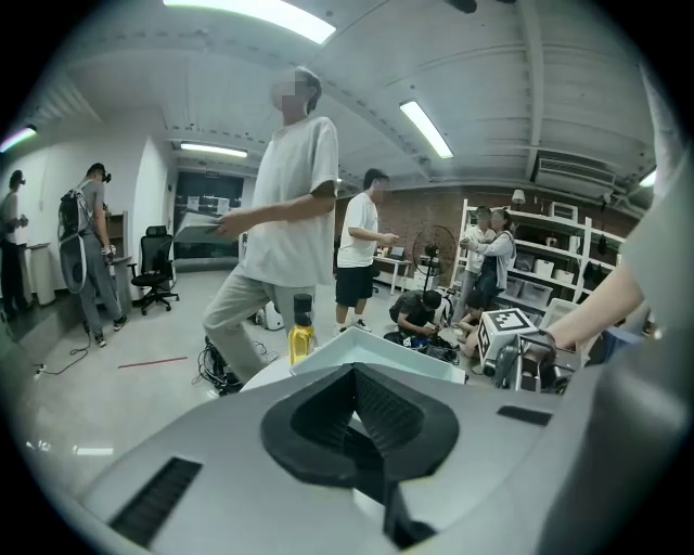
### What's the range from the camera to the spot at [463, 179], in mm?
2496

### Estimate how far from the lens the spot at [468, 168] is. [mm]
2331

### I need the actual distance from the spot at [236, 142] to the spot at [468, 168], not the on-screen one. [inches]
172.8

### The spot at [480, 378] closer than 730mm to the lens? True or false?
false

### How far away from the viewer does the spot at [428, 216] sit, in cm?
319.3

